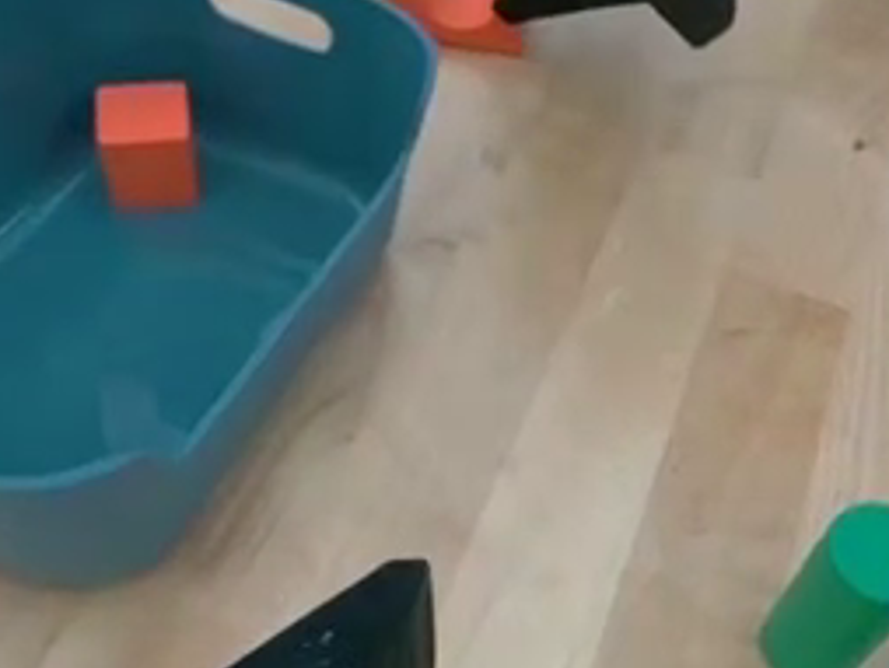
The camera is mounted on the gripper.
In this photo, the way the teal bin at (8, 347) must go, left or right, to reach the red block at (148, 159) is right.
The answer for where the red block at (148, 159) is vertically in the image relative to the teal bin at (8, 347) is up.
